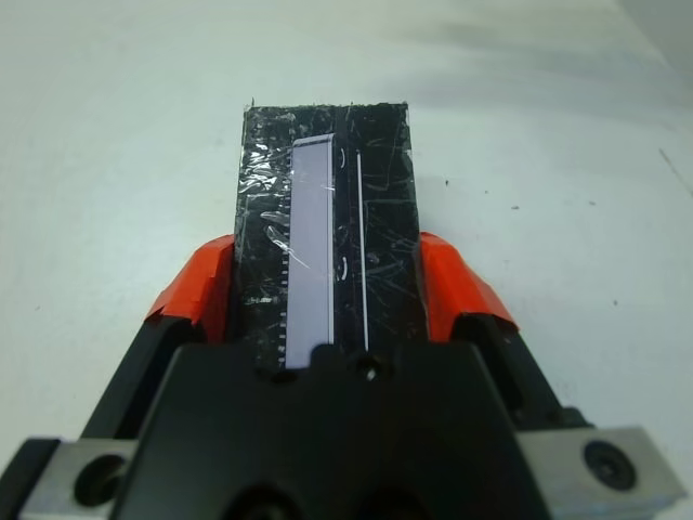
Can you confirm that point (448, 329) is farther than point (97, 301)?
No

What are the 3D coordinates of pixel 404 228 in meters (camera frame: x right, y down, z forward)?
(0.027, -0.015, 0.113)

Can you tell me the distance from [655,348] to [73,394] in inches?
9.55

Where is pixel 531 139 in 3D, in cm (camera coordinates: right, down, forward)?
(12.1, -7.8, 19.1)

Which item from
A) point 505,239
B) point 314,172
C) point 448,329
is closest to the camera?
point 448,329

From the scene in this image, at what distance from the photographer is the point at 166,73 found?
0.208 meters

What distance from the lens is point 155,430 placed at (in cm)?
4.8

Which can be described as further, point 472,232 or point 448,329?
point 472,232

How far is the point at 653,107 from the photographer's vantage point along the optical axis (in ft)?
0.682

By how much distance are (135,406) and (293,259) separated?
0.204ft

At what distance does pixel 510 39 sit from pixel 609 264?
18.4 centimetres

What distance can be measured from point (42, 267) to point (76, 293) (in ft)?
0.078

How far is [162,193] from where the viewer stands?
168 mm

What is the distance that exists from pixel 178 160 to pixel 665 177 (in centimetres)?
27.6

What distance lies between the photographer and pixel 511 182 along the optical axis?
17.7 centimetres

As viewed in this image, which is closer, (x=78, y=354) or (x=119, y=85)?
(x=78, y=354)

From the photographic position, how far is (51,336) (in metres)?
0.135

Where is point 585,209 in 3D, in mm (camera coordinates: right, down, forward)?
(136, -33, 170)

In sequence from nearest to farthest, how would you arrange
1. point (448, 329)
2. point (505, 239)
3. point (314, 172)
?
point (448, 329)
point (314, 172)
point (505, 239)

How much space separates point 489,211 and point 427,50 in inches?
5.38

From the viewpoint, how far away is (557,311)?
14.5cm

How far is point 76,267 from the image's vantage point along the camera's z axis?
149mm

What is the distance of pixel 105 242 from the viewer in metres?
0.155
